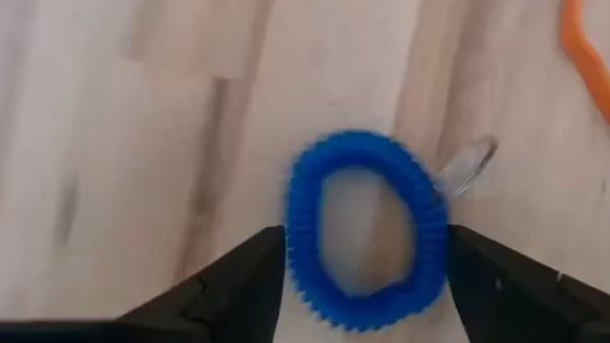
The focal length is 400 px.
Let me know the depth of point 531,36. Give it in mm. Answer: About 109 millimeters.
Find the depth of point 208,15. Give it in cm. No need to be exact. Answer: That's 12 centimeters.
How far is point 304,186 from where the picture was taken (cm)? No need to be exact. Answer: Approximately 11 centimeters.
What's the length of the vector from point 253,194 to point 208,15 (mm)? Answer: They're about 54 millimeters apart.
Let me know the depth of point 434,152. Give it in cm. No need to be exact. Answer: The depth is 11 centimeters.
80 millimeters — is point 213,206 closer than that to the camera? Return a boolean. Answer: false
